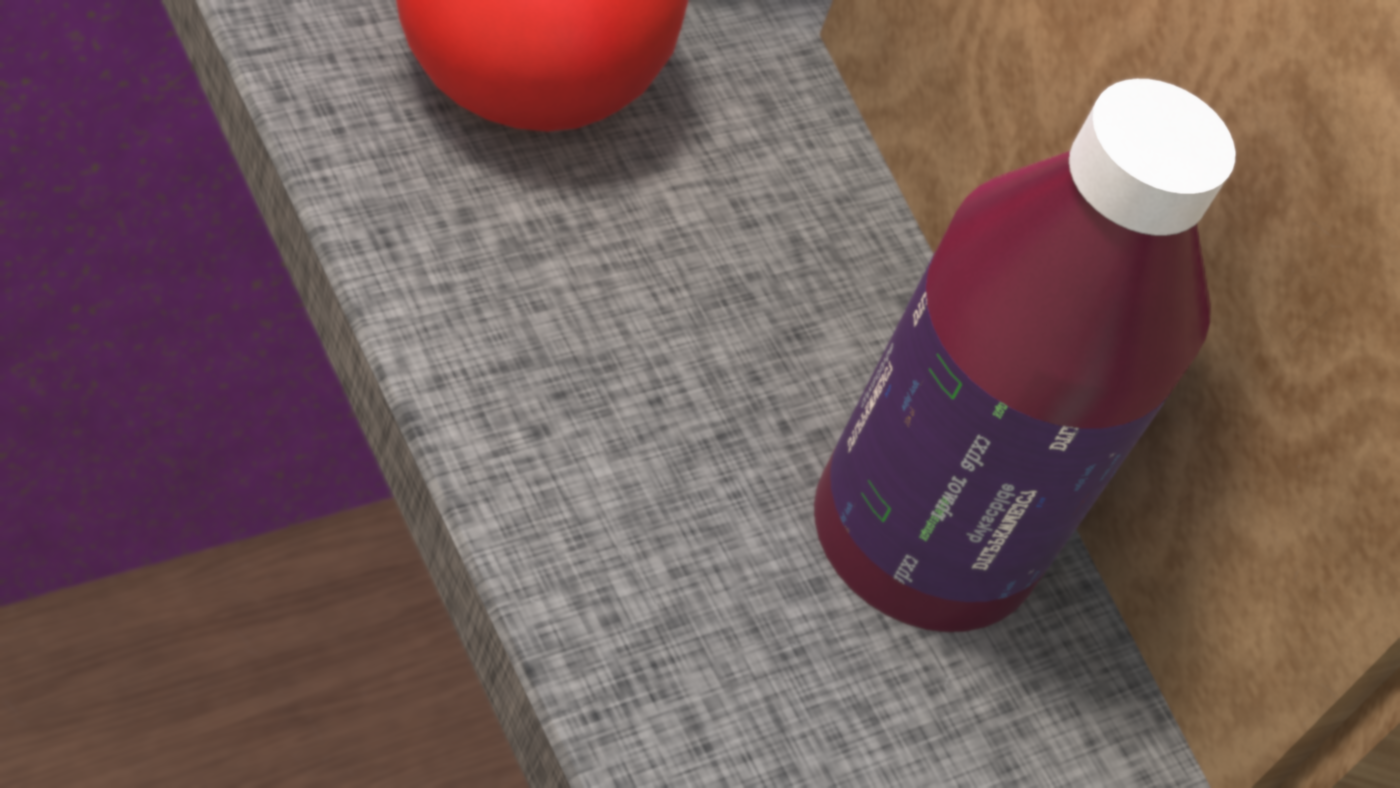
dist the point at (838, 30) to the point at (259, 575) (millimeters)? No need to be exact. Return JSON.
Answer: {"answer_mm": 1013}
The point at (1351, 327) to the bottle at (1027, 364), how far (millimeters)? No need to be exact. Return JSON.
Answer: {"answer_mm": 68}
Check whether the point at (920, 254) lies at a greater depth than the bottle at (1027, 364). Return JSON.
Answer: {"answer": true}
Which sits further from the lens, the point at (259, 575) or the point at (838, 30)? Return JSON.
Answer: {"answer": "point at (259, 575)"}
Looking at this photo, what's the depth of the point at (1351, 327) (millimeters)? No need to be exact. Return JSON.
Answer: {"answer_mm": 464}
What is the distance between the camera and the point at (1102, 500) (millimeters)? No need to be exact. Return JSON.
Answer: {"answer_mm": 561}
